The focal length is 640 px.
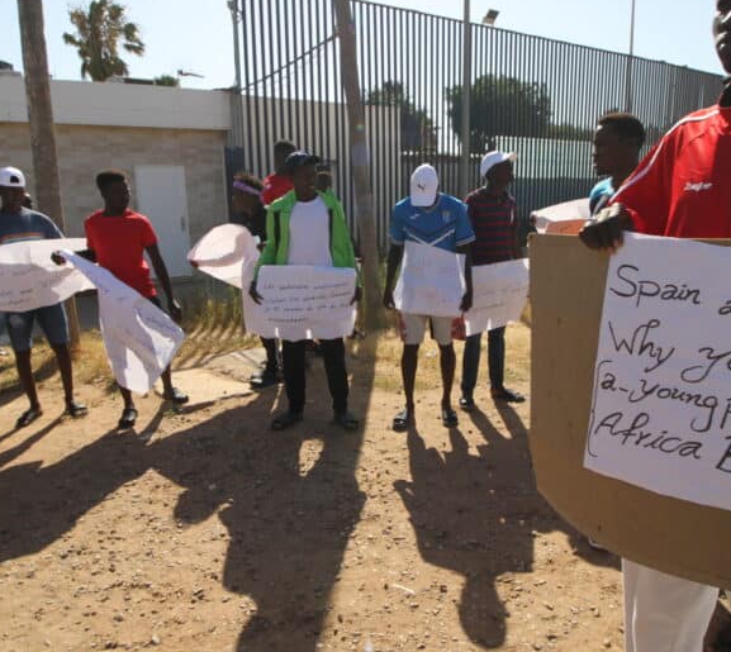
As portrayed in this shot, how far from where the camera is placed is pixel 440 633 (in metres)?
2.50

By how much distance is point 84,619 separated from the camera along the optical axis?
2677 mm

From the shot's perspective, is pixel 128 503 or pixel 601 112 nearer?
pixel 128 503

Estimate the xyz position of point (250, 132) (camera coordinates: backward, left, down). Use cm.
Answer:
(-1115, 201, -338)

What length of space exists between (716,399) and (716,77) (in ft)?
75.6

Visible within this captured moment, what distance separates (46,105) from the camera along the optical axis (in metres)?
6.70

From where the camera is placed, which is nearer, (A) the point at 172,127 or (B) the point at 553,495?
(B) the point at 553,495

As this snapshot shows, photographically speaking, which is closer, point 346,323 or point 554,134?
point 346,323

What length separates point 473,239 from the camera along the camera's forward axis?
452cm

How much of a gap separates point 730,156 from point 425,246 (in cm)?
309

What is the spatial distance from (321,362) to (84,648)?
168 inches

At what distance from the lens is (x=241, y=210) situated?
602cm

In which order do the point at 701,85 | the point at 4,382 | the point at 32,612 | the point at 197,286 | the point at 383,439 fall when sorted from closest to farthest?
the point at 32,612, the point at 383,439, the point at 4,382, the point at 197,286, the point at 701,85

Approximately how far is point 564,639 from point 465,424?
7.89 ft

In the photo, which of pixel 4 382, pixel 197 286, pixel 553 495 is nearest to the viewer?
pixel 553 495

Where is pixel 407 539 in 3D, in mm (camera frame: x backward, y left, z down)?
(-3234, -211, 1076)

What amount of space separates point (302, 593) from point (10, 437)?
3099 mm

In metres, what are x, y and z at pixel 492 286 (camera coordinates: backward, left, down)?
(-4.77, -0.95, -0.29)

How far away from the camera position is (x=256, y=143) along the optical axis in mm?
11311

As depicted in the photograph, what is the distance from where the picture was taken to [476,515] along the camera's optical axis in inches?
137

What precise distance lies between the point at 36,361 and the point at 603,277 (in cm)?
642

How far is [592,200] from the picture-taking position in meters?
3.81

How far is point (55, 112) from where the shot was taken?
34.5 feet
